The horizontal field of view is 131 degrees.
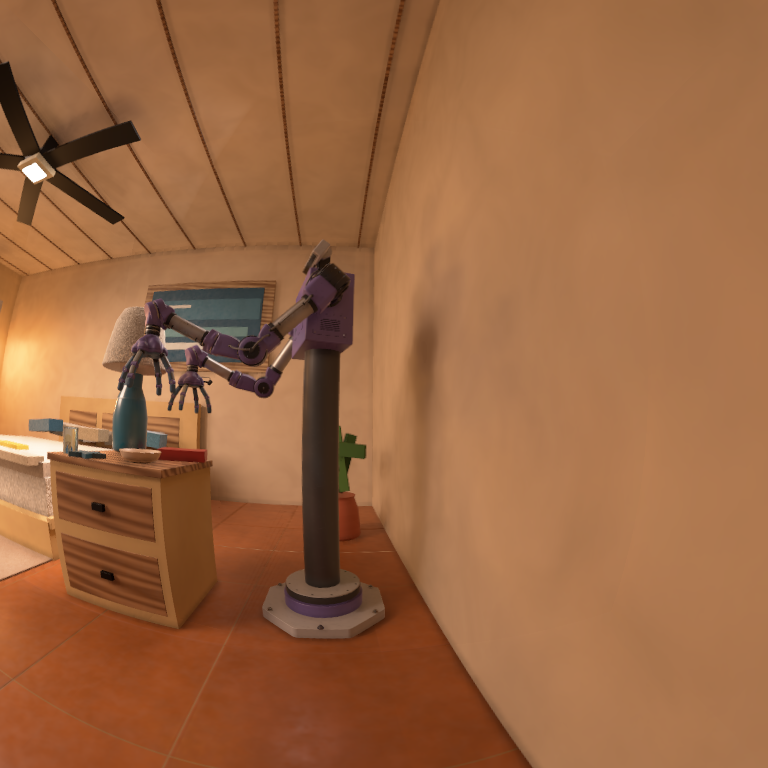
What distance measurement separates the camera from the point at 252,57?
4.204 ft

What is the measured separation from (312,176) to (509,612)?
3227 mm

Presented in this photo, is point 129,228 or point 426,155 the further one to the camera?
point 129,228

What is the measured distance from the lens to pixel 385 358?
8.932ft

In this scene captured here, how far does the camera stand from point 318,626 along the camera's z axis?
984 mm

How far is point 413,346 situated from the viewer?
1723 mm

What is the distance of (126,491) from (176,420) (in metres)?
2.599

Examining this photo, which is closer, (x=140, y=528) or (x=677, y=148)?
(x=677, y=148)

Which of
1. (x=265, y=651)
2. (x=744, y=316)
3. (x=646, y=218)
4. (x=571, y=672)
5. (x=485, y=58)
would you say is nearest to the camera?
(x=744, y=316)

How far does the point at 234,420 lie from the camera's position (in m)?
3.360

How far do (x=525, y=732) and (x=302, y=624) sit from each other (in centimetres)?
86.3

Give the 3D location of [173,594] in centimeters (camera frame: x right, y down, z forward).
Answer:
(-76.3, 76.3, 88.2)

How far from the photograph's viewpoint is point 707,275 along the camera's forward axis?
0.773 feet

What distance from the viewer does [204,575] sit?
119.5 centimetres

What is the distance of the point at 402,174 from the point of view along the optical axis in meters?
2.085

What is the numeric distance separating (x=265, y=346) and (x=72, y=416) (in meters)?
3.980

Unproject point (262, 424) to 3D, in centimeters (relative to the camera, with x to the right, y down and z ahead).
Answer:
(-129.1, 43.0, 340.0)

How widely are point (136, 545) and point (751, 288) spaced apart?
62.61 inches

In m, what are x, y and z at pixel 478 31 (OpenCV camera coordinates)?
(0.325, -1.213, 0.663)

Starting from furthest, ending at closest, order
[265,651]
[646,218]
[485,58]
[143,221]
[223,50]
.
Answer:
1. [143,221]
2. [223,50]
3. [265,651]
4. [485,58]
5. [646,218]

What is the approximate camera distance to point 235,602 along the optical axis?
116.1cm

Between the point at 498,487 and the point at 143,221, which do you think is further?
the point at 143,221

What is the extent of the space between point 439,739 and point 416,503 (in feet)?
3.657
